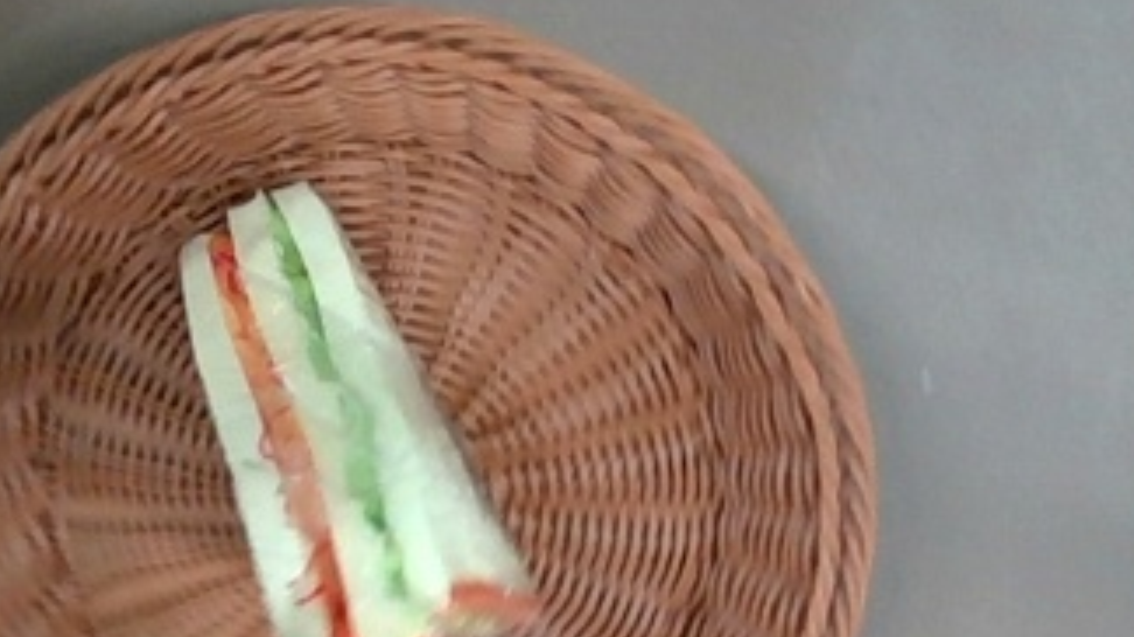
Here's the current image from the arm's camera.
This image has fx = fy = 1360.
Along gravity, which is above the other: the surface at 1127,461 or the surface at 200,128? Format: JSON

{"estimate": "surface at 200,128"}

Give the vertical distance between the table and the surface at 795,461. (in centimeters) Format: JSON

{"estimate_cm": 4.5}

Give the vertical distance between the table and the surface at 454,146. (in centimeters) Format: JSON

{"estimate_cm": 1.5}

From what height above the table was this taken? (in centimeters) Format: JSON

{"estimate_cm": 42.5}

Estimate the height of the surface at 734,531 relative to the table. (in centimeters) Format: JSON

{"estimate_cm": 1.9}

